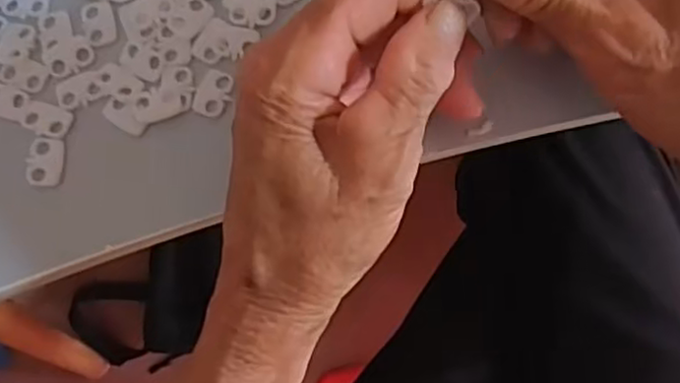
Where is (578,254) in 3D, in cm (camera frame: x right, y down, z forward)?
(13.8, 3.6, 39.6)

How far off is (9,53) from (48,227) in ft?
0.23

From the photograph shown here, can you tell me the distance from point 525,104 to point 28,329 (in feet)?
2.03

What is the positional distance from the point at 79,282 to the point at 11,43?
0.75 meters

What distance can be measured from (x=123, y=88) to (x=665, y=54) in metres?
0.19

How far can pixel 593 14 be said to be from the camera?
0.19 m

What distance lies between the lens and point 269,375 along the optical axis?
0.771 ft

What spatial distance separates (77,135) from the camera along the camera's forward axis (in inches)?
10.75

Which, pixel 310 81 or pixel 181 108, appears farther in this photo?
pixel 181 108

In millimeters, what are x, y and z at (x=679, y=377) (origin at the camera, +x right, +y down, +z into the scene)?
(182, 100, 365)

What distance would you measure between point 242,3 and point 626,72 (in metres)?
0.15

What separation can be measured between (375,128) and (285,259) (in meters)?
0.05

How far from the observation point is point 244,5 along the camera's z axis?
0.897 ft

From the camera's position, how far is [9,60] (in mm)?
279

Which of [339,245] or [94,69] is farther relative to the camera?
[94,69]

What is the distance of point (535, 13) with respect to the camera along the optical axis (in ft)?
0.66

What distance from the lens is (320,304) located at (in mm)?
218

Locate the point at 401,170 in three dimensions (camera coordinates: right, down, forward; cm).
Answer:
(1.8, -0.6, 19.9)

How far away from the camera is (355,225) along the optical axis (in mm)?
204

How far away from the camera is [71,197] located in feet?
0.89

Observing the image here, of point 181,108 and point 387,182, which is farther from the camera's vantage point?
point 181,108
